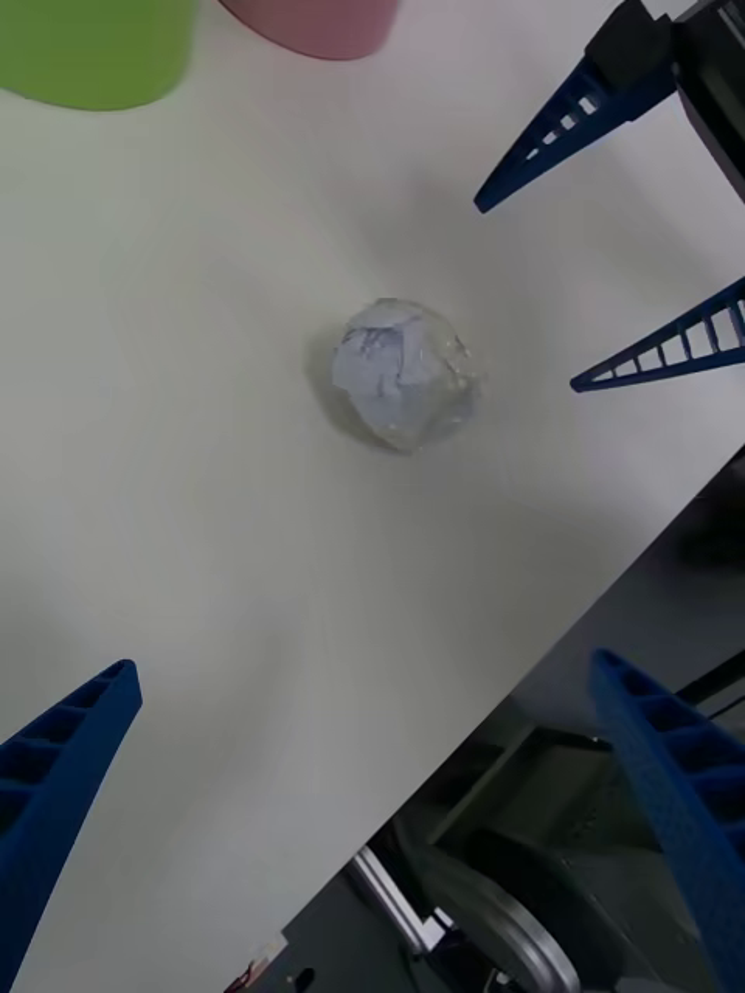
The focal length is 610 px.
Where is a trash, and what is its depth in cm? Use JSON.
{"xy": [410, 377], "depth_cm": 28.9}
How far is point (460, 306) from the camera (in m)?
0.401
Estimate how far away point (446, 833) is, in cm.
54.5
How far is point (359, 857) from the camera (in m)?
0.759
